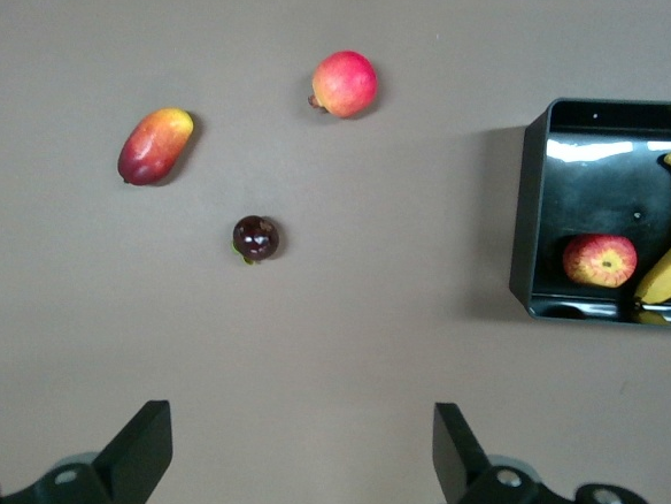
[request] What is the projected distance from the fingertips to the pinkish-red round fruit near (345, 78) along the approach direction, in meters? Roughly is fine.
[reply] ~0.38 m
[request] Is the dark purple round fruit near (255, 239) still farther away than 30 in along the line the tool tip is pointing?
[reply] No
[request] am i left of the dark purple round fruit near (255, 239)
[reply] No
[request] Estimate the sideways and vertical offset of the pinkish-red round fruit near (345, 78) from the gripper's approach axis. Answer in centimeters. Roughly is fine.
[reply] Right by 3 cm; up by 24 cm
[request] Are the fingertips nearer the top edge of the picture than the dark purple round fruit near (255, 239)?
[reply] No
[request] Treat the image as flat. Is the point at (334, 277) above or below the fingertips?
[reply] Above
